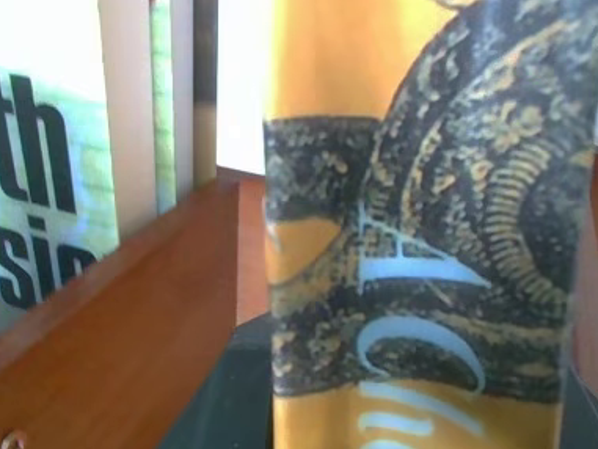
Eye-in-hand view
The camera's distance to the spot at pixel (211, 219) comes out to 0.225 metres.
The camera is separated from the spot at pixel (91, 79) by 0.177 metres.
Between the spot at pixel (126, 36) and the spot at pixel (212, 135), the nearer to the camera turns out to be the spot at pixel (126, 36).
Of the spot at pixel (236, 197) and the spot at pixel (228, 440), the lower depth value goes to the spot at pixel (228, 440).
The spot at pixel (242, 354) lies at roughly 0.074 metres from the camera.
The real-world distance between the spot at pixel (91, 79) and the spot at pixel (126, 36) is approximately 0.015 metres.
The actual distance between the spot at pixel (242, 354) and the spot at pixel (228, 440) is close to 0.013 metres.
